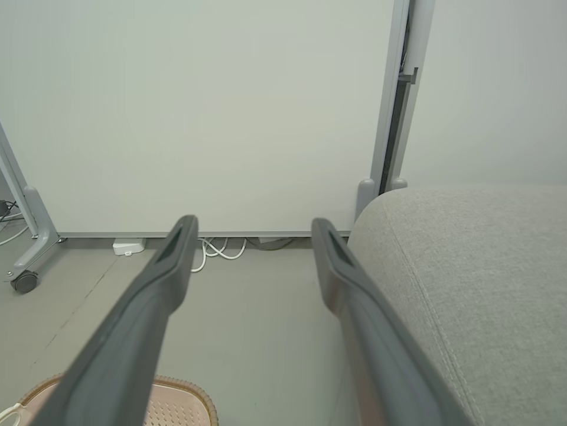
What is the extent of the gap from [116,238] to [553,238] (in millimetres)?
1026

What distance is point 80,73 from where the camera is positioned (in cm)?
61.6

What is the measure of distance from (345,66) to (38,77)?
0.72m

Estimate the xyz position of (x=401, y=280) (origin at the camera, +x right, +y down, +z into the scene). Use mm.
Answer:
(133, 77, 337)

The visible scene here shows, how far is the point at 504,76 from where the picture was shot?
25.31 inches

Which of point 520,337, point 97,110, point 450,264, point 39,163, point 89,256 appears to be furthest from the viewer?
point 89,256

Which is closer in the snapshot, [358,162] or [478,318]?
[478,318]

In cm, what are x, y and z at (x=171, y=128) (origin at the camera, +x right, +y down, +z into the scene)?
(-27.9, -20.9, 69.0)

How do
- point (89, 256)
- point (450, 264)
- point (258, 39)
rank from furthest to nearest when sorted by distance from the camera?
1. point (89, 256)
2. point (258, 39)
3. point (450, 264)

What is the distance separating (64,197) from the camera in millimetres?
785

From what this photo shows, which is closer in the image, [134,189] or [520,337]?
[520,337]

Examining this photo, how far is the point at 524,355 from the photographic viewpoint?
22.5 cm

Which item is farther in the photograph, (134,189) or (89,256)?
(89,256)

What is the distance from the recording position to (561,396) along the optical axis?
7.77 inches

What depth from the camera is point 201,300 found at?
72.6 centimetres

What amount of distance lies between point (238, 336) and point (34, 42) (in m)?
0.81

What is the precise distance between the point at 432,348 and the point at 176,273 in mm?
262

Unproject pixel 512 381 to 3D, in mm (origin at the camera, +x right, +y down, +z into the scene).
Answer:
(165, 121, 214)

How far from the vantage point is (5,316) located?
66.0 centimetres

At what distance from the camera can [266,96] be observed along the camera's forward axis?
65.7 centimetres

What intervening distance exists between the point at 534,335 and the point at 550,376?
0.03m

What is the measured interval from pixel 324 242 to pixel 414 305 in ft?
0.84

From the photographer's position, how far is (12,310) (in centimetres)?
67.7
